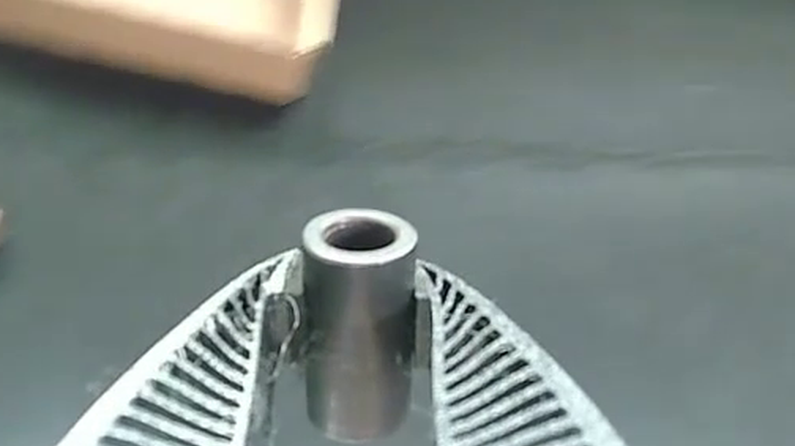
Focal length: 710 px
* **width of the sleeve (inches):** 0.7
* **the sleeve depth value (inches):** 4.7
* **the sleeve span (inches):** 1.6
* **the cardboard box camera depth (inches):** 12.7
